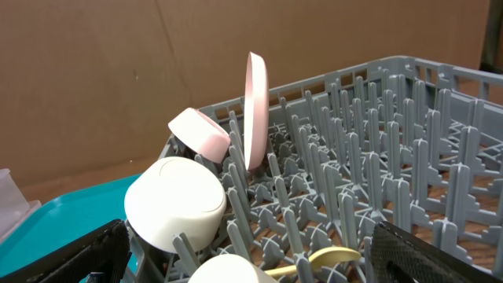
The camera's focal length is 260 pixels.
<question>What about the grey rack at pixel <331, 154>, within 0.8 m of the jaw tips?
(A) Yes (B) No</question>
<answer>A</answer>
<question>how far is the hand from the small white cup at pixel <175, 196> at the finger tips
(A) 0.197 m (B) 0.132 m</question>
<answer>A</answer>
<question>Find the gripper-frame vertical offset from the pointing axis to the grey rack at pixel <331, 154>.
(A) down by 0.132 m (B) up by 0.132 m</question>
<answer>A</answer>
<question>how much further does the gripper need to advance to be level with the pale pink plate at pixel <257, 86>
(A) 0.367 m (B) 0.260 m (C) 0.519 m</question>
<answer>B</answer>
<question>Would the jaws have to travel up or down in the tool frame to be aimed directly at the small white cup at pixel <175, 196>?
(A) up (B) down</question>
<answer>B</answer>
